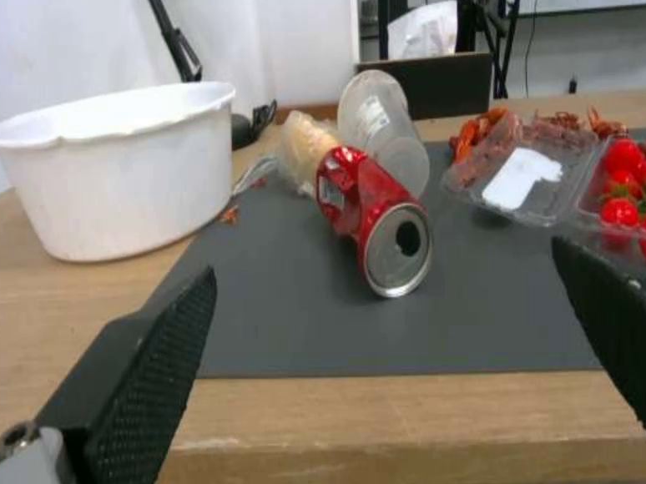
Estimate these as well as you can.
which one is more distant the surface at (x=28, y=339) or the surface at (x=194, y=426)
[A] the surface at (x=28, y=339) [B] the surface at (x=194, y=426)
[A]
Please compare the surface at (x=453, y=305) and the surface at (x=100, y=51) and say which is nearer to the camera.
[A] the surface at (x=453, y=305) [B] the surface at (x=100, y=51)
[A]
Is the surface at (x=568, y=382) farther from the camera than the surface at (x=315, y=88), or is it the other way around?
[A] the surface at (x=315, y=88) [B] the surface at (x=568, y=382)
[A]
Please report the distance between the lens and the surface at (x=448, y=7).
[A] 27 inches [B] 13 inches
[A]
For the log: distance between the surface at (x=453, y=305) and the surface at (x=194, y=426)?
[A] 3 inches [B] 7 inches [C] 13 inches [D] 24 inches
[B]
